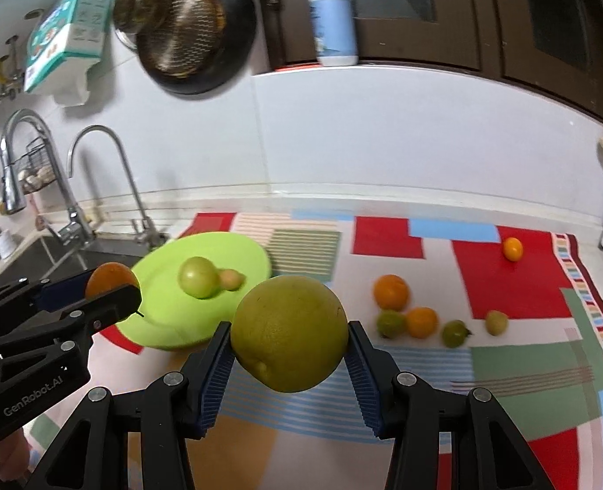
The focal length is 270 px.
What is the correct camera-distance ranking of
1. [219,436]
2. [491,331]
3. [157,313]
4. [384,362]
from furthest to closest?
[157,313] > [491,331] > [219,436] > [384,362]

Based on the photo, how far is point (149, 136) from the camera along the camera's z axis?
44.0cm

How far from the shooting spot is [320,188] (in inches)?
17.16

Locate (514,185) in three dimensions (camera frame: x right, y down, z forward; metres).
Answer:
(0.355, -0.102, 0.339)

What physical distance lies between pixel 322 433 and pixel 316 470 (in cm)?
3.3

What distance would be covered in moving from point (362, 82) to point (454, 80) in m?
0.137

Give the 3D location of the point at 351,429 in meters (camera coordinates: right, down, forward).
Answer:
(0.042, 0.146, 0.176)

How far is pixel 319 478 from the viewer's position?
5.62 inches

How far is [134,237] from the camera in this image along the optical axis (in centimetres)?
50.1

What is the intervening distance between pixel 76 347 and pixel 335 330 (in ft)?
0.346

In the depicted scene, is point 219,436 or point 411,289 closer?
point 219,436

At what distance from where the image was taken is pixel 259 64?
1.171 ft

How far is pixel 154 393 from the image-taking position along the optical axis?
0.060m

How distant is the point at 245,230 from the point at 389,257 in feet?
0.758

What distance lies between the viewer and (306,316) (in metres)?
0.094

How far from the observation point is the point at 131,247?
479 mm

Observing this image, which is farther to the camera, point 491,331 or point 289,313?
point 491,331

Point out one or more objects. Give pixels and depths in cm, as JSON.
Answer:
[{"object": "plate", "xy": [163, 268], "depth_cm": 36.4}, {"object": "large yellow-green citrus", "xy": [289, 333], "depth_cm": 9.0}, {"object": "patterned mat", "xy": [504, 282], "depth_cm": 28.5}]
